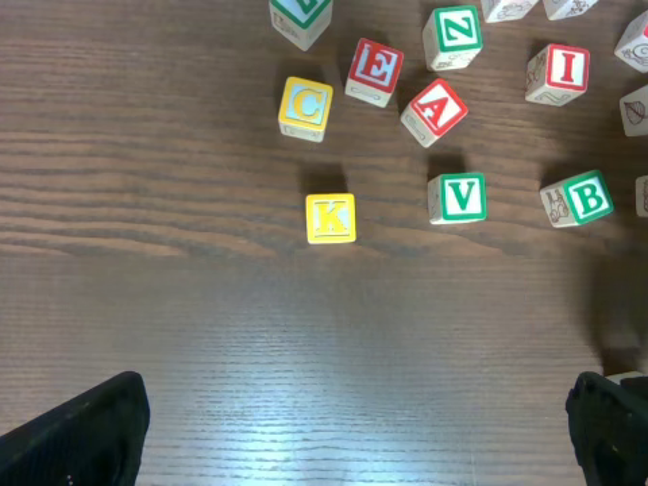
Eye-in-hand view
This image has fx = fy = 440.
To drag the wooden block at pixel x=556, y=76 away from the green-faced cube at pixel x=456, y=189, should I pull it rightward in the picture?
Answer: yes
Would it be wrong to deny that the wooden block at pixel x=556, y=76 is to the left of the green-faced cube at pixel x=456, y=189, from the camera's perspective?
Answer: no
